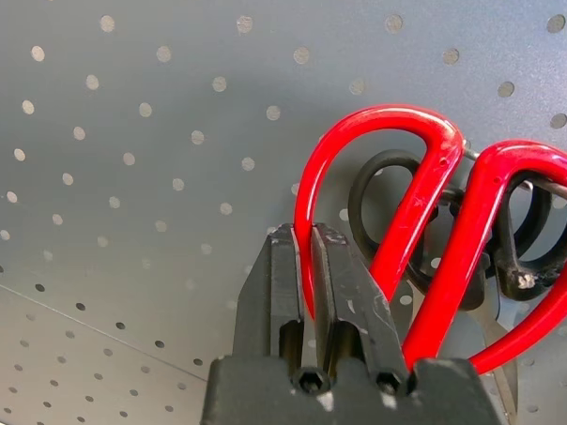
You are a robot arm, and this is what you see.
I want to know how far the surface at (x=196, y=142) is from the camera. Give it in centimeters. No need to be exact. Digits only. 15
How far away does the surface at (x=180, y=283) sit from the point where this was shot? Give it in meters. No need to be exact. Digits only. 0.18
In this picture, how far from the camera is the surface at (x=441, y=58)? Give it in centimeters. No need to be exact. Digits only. 13
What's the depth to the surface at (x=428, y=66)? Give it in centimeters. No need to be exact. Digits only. 13
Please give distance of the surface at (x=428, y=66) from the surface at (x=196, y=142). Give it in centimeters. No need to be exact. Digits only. 9
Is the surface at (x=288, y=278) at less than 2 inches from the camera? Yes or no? no
